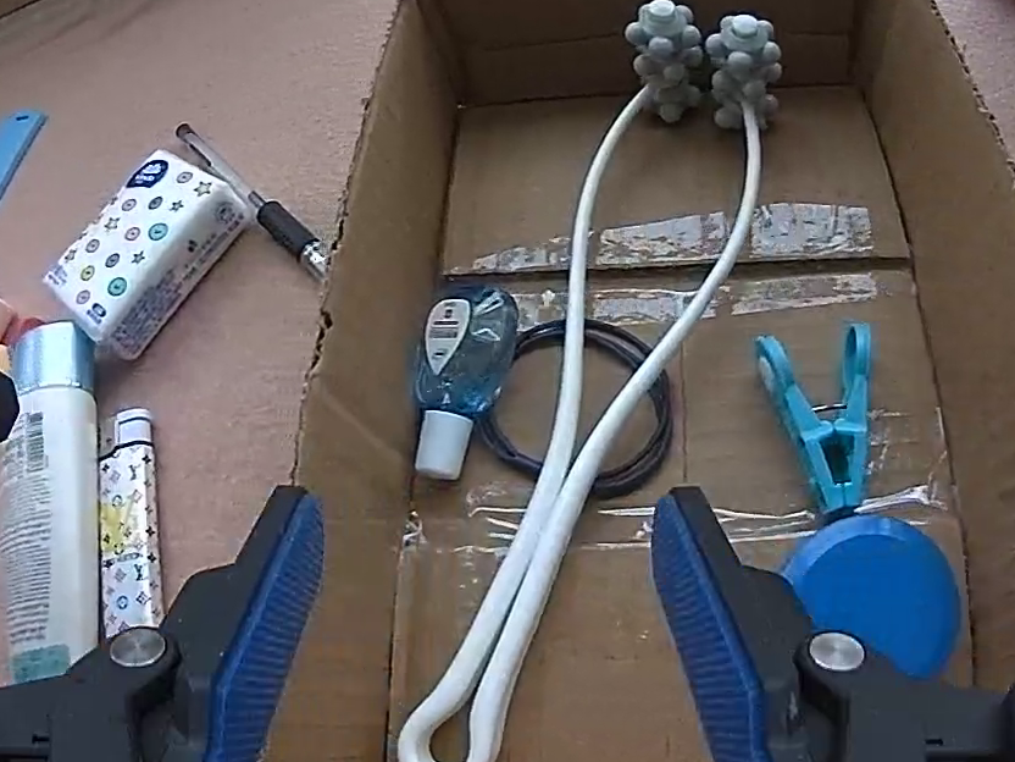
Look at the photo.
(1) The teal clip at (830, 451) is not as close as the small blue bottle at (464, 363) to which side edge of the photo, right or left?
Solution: left
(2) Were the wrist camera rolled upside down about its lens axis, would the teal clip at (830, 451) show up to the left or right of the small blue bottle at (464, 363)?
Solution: left
